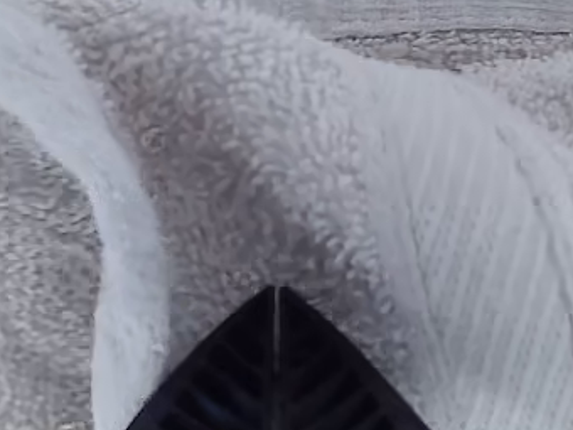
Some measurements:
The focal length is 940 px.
From where the picture was taken, pixel (358, 162) is about 15 cm away.
From pixel (358, 162) to pixel (78, 322) it is 6 cm.
The depth of pixel (565, 157) is 16 cm.
The distance from the camera to pixel (432, 292) is 15 cm.
The distance between the lens and pixel (540, 59) is 16 cm.
The distance separating pixel (432, 292) and pixel (565, 157) is roughly 3 cm.
